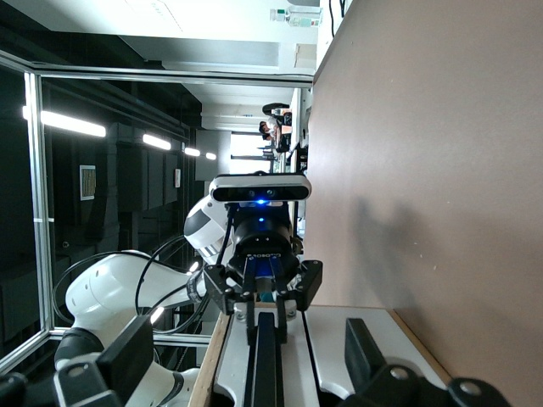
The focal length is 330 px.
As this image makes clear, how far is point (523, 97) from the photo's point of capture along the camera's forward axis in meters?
0.205

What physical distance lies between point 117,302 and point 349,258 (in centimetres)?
44.8

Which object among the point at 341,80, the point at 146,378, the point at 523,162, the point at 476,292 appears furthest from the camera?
the point at 341,80

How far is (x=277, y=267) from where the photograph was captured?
334mm

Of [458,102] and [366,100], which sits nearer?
[458,102]

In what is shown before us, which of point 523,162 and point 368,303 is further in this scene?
point 368,303

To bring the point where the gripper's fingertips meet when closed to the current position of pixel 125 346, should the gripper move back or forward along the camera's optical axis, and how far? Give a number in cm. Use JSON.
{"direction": "back", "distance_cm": 4.2}

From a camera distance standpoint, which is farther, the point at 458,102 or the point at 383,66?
the point at 383,66

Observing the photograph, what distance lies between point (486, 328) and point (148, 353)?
0.740 ft

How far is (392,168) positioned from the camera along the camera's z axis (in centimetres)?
43.0

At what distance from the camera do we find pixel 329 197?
34.75 inches

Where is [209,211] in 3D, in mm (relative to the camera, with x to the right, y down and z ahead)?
(-91, 9, 462)

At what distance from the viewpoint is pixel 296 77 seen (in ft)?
4.453

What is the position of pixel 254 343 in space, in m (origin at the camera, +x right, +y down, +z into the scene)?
(-0.016, 0.117, 0.274)

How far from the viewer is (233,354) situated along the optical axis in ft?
0.938

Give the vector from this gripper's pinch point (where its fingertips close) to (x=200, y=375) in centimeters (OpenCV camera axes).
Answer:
(-4.7, 7.5, 9.4)

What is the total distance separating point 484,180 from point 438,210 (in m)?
0.070

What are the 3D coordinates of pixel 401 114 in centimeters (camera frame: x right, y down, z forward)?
(15.8, -11.1, 40.3)

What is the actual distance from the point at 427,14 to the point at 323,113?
716 mm

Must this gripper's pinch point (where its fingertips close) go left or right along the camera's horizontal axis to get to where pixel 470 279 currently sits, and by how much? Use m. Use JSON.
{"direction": "right", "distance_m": 0.163}

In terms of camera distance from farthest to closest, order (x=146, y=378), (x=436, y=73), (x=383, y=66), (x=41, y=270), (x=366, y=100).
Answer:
(x=41, y=270)
(x=146, y=378)
(x=366, y=100)
(x=383, y=66)
(x=436, y=73)

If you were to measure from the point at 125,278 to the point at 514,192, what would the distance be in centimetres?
59.9

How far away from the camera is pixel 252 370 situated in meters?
0.251

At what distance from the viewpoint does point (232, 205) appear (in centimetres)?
40.4

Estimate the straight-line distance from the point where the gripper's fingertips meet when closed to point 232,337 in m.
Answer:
0.167

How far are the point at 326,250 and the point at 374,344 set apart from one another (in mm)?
781

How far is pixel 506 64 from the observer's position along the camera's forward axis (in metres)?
0.221
